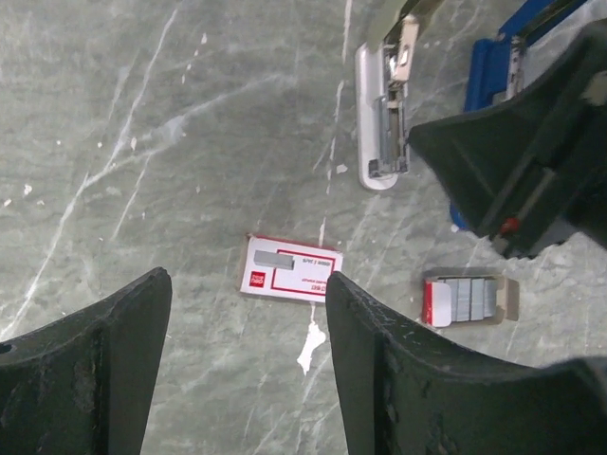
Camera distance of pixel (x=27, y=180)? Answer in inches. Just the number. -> 8.8
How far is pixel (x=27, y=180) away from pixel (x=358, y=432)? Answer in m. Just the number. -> 0.229
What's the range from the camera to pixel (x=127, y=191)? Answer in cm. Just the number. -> 24.7
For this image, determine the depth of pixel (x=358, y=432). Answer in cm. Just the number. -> 9.9
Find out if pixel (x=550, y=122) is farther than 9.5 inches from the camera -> No
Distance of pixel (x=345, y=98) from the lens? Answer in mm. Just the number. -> 303
